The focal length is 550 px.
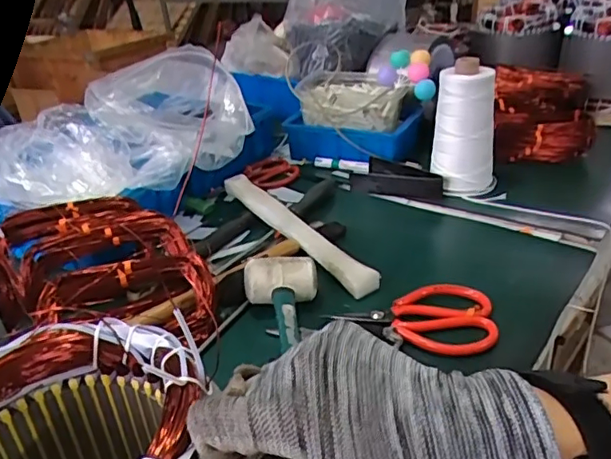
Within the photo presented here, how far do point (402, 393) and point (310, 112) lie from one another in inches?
25.46

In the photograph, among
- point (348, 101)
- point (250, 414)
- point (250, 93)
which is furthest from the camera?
point (250, 93)

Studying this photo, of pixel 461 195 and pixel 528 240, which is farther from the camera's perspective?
pixel 461 195

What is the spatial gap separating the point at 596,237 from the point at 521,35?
522mm

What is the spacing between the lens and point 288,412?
0.216 meters

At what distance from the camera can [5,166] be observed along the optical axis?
0.660 meters

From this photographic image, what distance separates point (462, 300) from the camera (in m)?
0.560

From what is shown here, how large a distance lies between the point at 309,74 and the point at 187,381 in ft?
2.453

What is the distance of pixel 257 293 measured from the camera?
0.559 metres

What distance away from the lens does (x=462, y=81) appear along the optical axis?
0.693 metres

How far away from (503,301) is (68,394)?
421 millimetres

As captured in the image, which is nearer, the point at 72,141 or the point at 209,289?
the point at 209,289

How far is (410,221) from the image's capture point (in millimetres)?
711

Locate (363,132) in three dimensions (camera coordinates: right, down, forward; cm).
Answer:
(8.6, -14.4, 82.1)

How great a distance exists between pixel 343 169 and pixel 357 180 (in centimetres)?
7.1

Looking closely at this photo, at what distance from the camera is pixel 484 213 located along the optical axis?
0.707 m

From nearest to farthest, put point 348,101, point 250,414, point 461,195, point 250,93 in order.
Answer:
point 250,414 < point 461,195 < point 348,101 < point 250,93

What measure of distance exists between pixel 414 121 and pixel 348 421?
67.1 cm

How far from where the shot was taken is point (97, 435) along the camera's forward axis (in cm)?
32.2

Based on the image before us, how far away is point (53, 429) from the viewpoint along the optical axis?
0.307 metres

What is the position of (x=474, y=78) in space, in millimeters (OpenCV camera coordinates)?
(207, -184, 683)

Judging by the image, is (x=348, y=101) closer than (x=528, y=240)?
No

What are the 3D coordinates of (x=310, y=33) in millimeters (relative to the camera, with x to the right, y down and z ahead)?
(8, -321, 909)
